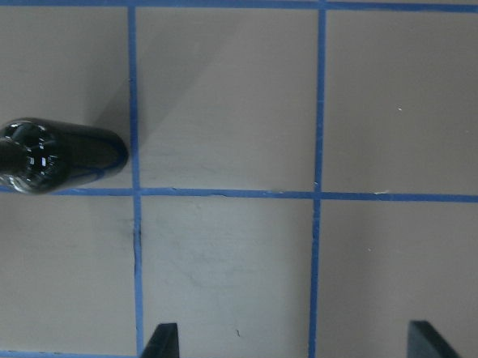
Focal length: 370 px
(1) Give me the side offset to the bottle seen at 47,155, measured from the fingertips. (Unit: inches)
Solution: left: 8.1 in
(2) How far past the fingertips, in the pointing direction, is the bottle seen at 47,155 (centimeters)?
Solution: 18.5 cm
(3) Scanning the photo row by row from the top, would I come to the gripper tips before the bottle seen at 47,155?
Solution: no
